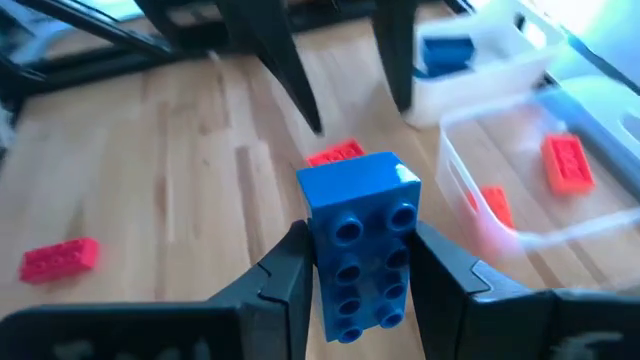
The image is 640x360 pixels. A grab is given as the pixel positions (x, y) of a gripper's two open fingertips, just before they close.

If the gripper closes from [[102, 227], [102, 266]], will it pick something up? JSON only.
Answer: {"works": false, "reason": "slips"}

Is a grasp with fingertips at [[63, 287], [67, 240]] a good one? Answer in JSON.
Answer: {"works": true}

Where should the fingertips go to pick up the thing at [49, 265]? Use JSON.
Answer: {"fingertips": [[60, 296], [69, 232]]}

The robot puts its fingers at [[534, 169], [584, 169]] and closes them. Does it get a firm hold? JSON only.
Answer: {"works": true}

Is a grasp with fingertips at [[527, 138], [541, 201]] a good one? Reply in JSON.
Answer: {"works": false, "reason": "slips"}

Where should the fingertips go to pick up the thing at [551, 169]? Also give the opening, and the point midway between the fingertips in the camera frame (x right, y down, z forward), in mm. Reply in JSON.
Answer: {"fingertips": [[529, 182], [605, 187]], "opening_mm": 77, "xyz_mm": [261, 5, 350]}

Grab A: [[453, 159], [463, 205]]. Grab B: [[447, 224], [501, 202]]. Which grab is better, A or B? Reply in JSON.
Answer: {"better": "B", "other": "too_narrow"}

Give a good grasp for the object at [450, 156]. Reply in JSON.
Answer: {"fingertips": [[446, 201], [482, 188]]}

